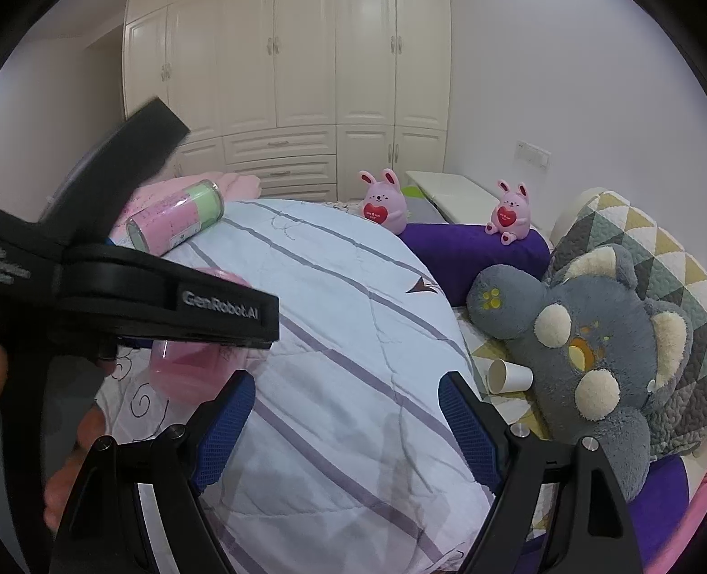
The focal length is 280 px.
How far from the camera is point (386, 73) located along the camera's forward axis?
1436mm

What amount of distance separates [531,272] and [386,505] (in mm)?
705

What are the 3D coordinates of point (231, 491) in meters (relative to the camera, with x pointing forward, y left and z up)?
(0.104, 0.061, -0.103)

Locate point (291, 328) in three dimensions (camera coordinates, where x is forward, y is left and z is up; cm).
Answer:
(20.2, 4.6, -3.1)

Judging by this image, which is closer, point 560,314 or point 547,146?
point 560,314

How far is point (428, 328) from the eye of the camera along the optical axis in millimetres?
205

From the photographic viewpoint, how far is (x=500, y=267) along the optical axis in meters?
0.595

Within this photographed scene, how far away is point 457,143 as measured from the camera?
5.208ft

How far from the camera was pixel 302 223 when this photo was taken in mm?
346

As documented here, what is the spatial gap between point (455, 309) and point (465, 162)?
1.259 meters

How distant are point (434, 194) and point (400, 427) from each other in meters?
1.232

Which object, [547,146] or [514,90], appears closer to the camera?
[547,146]

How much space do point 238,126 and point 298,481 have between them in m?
2.001

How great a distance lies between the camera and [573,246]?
0.558 m

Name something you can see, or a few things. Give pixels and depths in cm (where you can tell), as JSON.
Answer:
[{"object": "pink cup", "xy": [188, 368], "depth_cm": 12.3}, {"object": "quilt", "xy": [351, 318], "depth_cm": 21.1}, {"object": "grey plush toy", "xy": [590, 350]}, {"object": "paper cup", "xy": [509, 377], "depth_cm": 46.9}]

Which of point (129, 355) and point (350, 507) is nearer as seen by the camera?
point (350, 507)

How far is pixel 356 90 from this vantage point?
59.05 inches

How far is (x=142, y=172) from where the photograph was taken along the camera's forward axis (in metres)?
0.070
